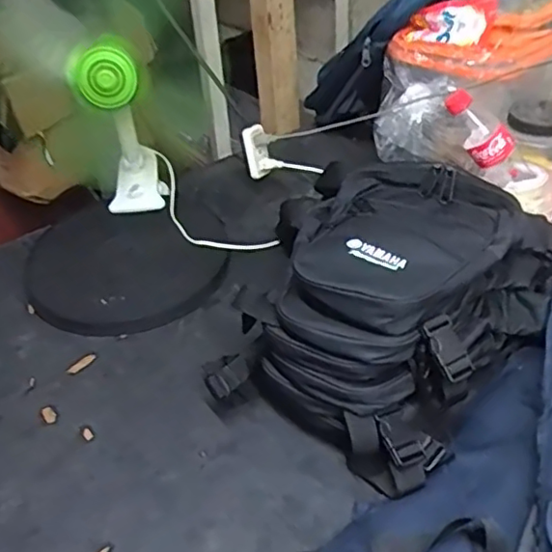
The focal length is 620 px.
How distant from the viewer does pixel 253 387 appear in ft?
2.155

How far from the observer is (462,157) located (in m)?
0.956

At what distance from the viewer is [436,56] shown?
2.993 ft

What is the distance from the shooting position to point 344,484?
581 mm

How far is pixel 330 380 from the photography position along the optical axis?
57.6 centimetres

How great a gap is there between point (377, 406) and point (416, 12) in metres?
0.671

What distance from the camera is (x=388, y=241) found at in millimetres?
613

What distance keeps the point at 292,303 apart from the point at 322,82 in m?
0.674

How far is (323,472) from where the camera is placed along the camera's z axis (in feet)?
1.952

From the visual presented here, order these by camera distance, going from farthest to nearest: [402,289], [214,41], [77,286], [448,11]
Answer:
[214,41] > [448,11] > [77,286] > [402,289]

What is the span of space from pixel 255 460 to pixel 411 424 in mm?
162

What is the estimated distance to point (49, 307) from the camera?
0.801 metres

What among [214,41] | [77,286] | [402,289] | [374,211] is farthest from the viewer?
[214,41]

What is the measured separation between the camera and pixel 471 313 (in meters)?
0.639

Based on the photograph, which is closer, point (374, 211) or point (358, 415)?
point (358, 415)

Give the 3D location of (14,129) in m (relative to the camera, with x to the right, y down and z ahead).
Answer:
(-0.509, -0.285, 1.205)

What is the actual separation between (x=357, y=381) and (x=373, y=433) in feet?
0.167

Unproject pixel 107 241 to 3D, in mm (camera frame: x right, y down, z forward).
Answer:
(-251, -51, 917)

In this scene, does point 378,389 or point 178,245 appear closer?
point 378,389

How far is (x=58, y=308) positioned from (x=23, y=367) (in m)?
0.091

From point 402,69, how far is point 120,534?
0.751 metres

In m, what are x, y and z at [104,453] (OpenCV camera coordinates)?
(-0.176, 0.182, 0.628)

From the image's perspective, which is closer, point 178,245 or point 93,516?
point 93,516
